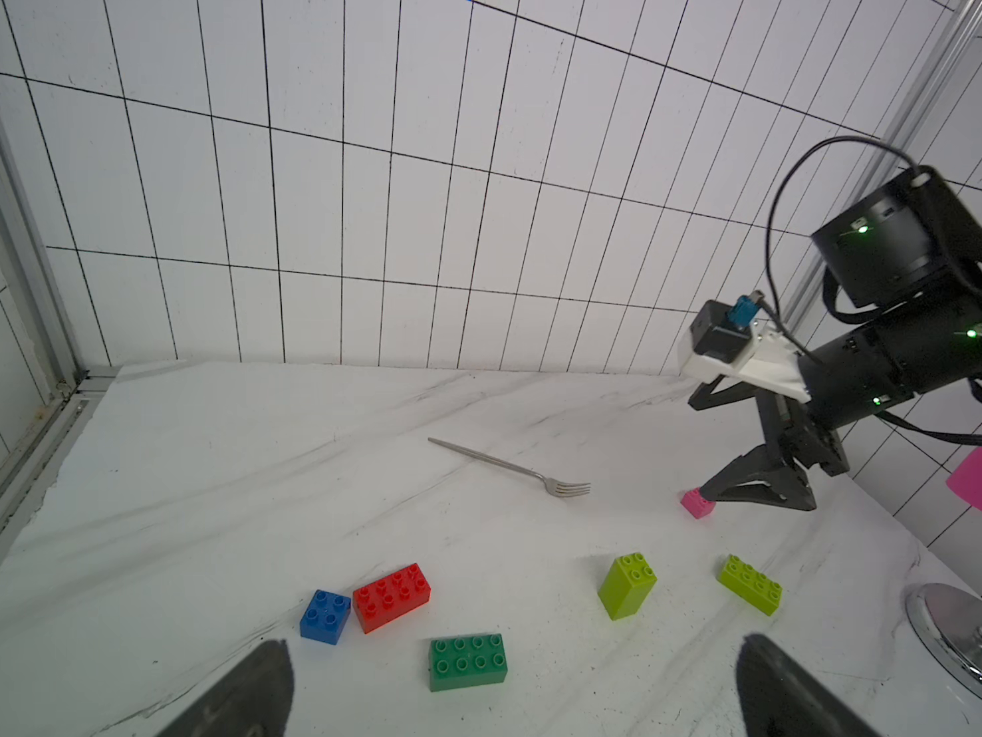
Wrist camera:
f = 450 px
The move that takes the tool tip to the dark green brick at [467, 660], in its own frame, is 1.2 inches to the left, 10.2 inches down and 7.0 inches forward.
